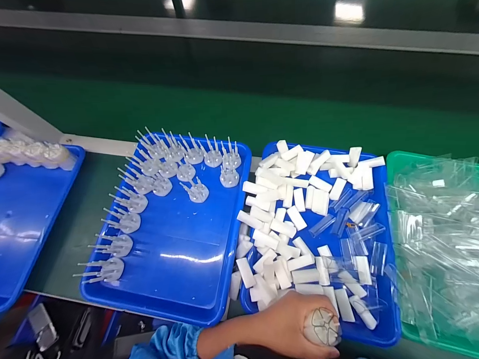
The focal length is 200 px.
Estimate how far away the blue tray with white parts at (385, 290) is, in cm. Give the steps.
Edge pixels: (343, 149), (343, 338)
True span ≈ 35.5 cm
Span in the image = 338 − 149 = 189 px
Depth = focal length × true span / span in the image = 200 × 35.5 / 189 = 37.6 cm
